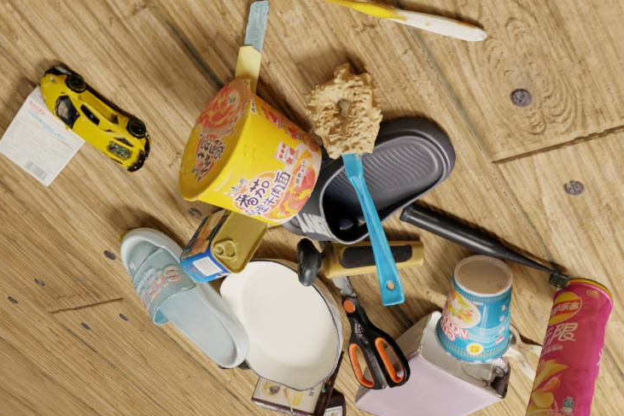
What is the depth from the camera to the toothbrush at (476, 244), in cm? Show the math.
Opposite edges: (403, 209), (568, 280)
Actual size across the view ≈ 21.0 cm
Size in pixels = √((568 - 403)² + (280 - 209)²) = 180 px
Focal length ≈ 780 px
Depth = focal length × actual size / size in pixels = 780 × 21.0 / 180 = 91.0 cm
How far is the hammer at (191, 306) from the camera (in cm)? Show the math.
Opposite edges: (124, 234), (235, 366)
Actual size across the view ≈ 27.6 cm
Size in pixels = √((235 - 124)² + (366 - 234)²) = 172 px
Depth = focal length × actual size / size in pixels = 780 × 27.6 / 172 = 125.2 cm
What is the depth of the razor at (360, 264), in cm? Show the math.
Opposite edges: (296, 261), (423, 261)
Actual size across the view ≈ 15.8 cm
Size in pixels = 423 - 296 = 127 px
Depth = focal length × actual size / size in pixels = 780 × 15.8 / 127 = 97.0 cm
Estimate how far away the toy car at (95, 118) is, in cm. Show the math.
Opposite edges: (42, 77), (148, 157)
Actual size across the view ≈ 16.4 cm
Size in pixels = √((148 - 42)² + (157 - 77)²) = 133 px
Depth = focal length × actual size / size in pixels = 780 × 16.4 / 133 = 96.2 cm
